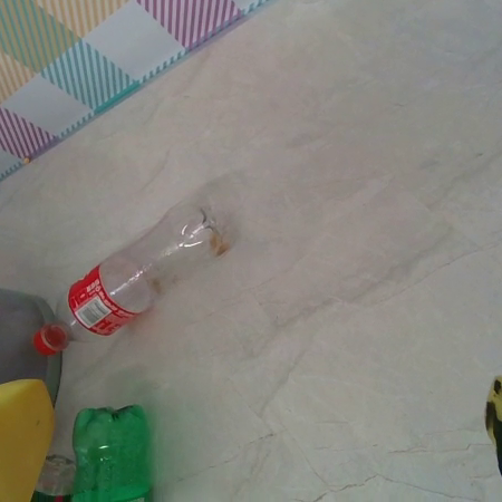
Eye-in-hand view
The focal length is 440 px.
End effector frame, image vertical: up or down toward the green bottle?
That's a move down.
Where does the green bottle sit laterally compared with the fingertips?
It's 12.3 cm to the left.
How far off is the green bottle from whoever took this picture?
The green bottle sits about 35.2 cm away.
